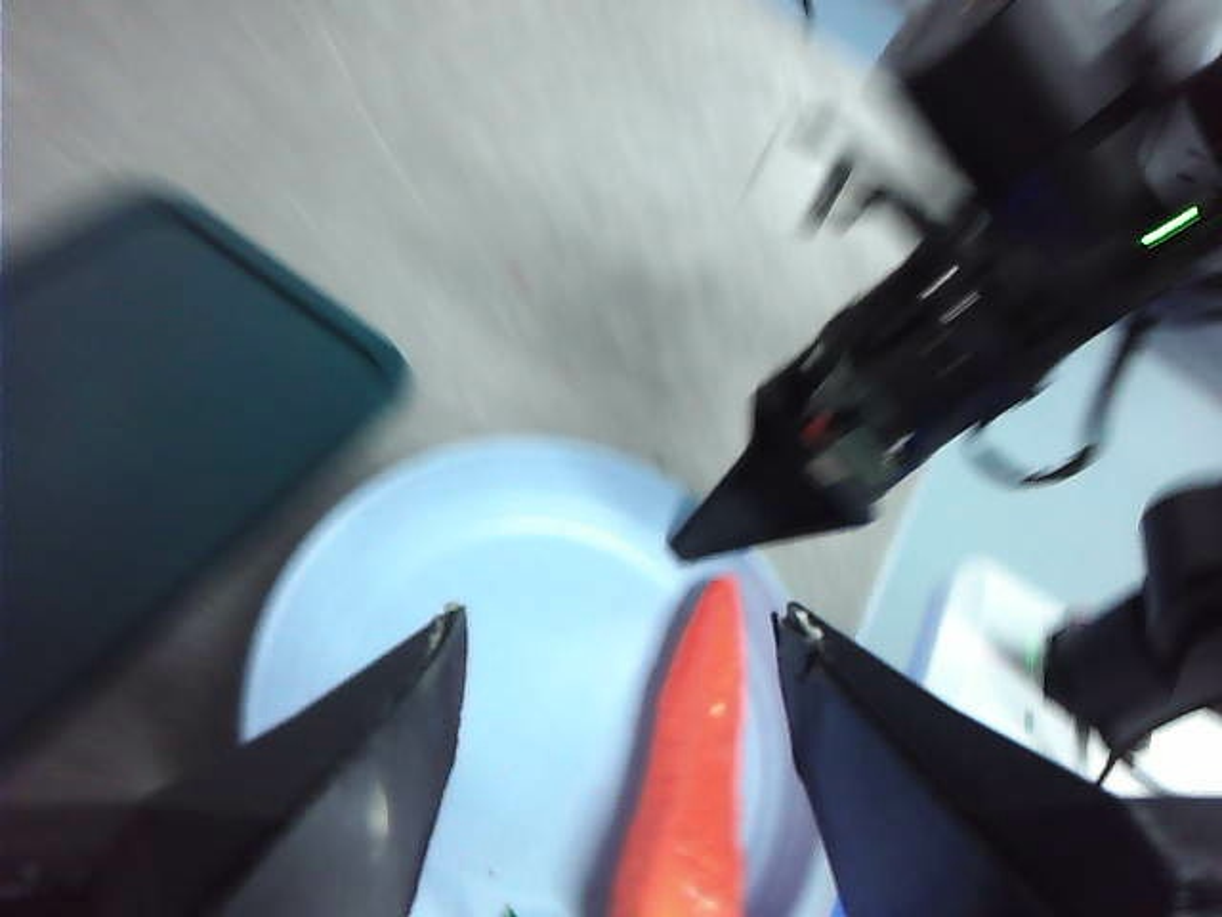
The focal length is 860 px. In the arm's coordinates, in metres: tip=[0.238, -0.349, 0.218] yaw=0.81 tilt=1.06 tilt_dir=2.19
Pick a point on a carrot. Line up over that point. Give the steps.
Carrot: pixel (695, 765)
Spot straight below the gripper: (426, 912)
Offset right in the image ~ 0.093 m
Offset up in the image ~ 0.054 m
Image right, in the arm's axes = (cos(yaw), sin(yaw)) = (cos(0.81), sin(0.81)) = (0.689, 0.724)
Image up, in the arm's axes = (-sin(yaw), cos(yaw)) = (-0.724, 0.689)
Move = offset right * image right + offset up * image up = 0.093 * (0.689, 0.724) + 0.054 * (-0.724, 0.689) = (0.025, 0.105) m
New position = tip + move = (0.238, -0.349) + (0.025, 0.105) = (0.263, -0.244) m
Length of the move = sqrt(0.025**2 + 0.105**2) = 0.108 m
Lined up before moving (within 0.02 m)? 0.108 >= 0.02, so no
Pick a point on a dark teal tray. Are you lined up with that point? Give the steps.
Dark teal tray: pixel (153, 419)
Spot straight below the gripper: (426, 912)
Offset right in the image ~ -0.135 m
Offset up in the image ~ 0.171 m
Image right, in the arm's axes = (cos(yaw), sin(yaw)) = (cos(0.81), sin(0.81)) = (0.689, 0.724)
Image up, in the arm's axes = (-sin(yaw), cos(yaw)) = (-0.724, 0.689)
Move = offset right * image right + offset up * image up = -0.135 * (0.689, 0.724) + 0.171 * (-0.724, 0.689) = (-0.217, 0.020) m
New position = tip + move = (0.238, -0.349) + (-0.217, 0.020) = (0.021, -0.329) m
Length of the move = sqrt((-0.217)**2 + 0.020**2) = 0.218 m
Lined up (within 0.02 m)? 0.218 >= 0.02, so no
